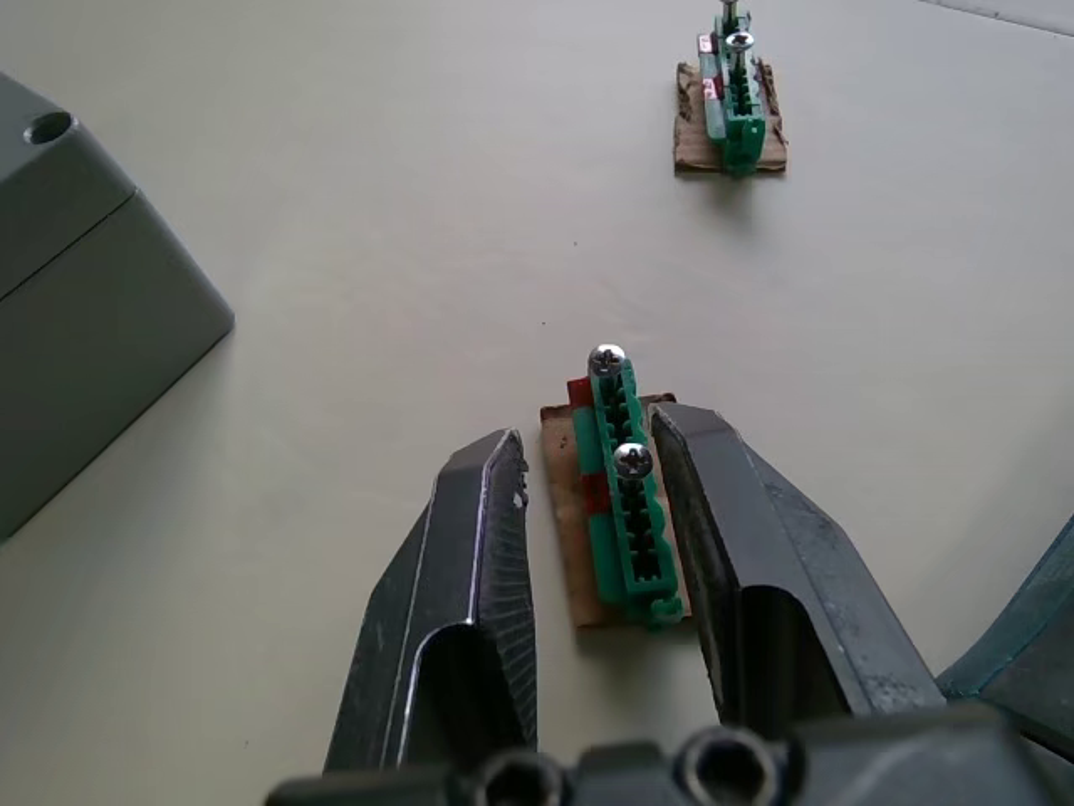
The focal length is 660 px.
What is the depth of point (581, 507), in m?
0.116
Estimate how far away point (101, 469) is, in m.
0.138
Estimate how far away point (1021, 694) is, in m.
0.083
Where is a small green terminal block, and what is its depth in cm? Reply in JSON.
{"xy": [631, 553], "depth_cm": 10.3}
